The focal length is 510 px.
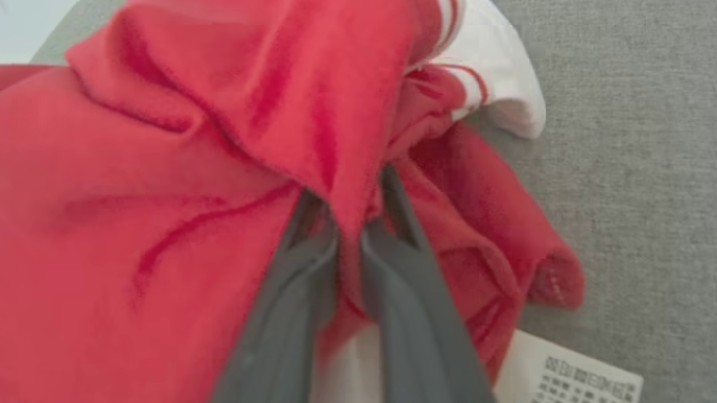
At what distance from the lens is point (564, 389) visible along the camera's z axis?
0.396 ft

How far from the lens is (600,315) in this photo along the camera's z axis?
0.126 meters

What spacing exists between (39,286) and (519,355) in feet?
0.391

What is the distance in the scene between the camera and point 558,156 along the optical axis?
0.147 meters

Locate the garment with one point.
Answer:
(95, 229)

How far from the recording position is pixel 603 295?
0.419 ft

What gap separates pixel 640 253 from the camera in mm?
130

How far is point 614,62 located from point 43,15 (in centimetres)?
59.5

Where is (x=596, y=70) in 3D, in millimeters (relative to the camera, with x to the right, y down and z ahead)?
(76, -42, 158)

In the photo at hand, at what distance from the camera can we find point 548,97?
157 mm

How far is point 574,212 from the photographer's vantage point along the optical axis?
13.8 centimetres

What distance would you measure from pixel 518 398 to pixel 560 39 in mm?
114

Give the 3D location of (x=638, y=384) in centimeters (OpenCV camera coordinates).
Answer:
(6.4, 4.2, 11.8)

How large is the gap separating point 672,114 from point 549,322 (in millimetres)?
73

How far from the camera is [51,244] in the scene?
0.121 m
